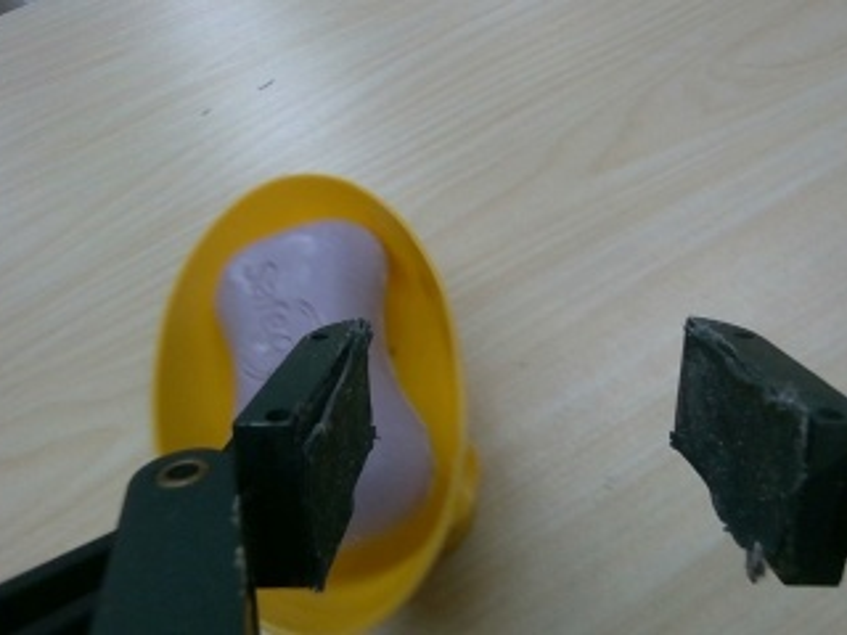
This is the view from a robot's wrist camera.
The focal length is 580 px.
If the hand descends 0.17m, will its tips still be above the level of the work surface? No.
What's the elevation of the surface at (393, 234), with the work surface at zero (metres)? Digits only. 0.048
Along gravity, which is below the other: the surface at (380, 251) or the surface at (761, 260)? surface at (761, 260)
